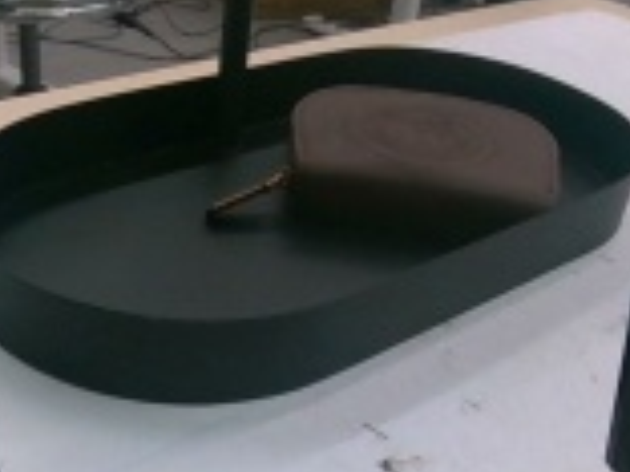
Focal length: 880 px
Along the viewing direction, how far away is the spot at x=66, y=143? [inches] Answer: 13.6 in
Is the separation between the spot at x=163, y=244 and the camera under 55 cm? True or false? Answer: True
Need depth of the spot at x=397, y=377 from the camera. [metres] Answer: 0.273 m
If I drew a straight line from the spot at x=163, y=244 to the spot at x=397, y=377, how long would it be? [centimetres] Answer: 10.3 cm
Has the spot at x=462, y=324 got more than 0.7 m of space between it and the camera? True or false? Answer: False
